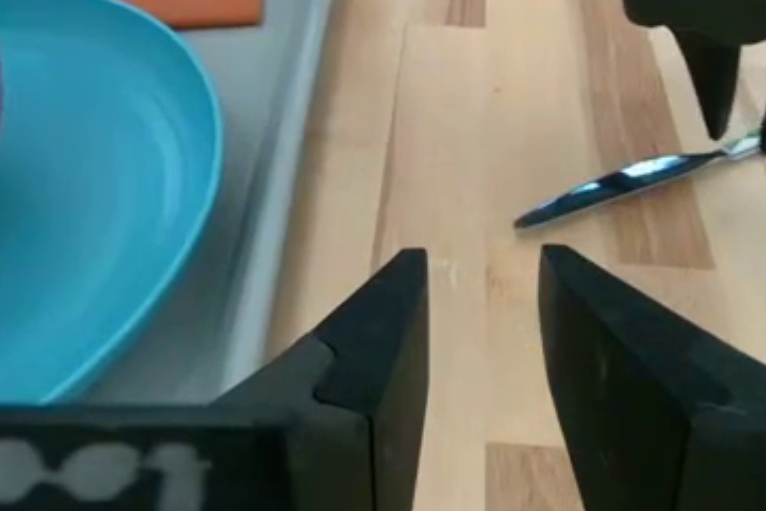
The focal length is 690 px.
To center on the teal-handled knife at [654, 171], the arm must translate right.
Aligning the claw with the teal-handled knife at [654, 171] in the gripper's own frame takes 9 cm right and 5 cm down.
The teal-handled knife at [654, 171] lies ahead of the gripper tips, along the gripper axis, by 18 cm.
